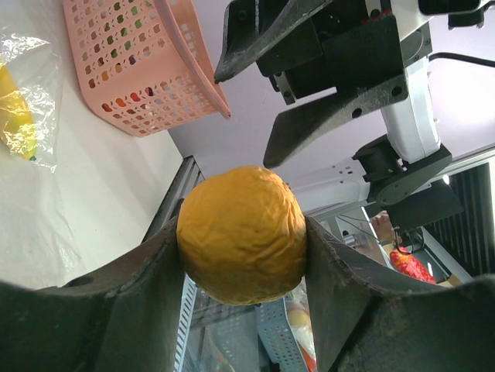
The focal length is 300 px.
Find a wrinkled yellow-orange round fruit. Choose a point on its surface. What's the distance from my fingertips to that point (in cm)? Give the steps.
Where the fingertips would meet: pixel (245, 224), depth ≈ 14.9 cm
Wrinkled yellow-orange round fruit: pixel (241, 225), depth ≈ 10.7 cm
Ahead = object depth − fingertip depth = 10.7 − 14.9 = -4.2 cm
Right of the fingertips ≈ -0.1 cm
Down from the fingertips ≈ -0.5 cm
Distance = √(ahead² + right² + down²) = √((-4.2)² + (-0.1)² + (-0.5)²) = 4.2 cm
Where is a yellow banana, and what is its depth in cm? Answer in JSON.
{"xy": [18, 128], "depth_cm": 26.9}
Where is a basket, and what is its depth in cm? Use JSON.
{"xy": [145, 70], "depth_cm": 39.2}
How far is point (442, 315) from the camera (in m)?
0.04
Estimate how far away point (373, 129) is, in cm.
78.1
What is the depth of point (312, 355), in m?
0.79
